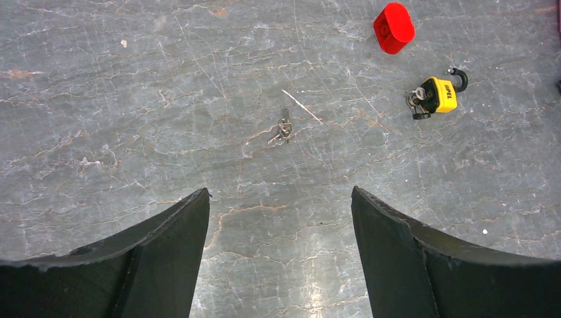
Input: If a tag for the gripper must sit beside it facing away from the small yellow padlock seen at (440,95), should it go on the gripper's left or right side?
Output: left
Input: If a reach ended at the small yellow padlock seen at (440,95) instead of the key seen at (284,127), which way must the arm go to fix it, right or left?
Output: left
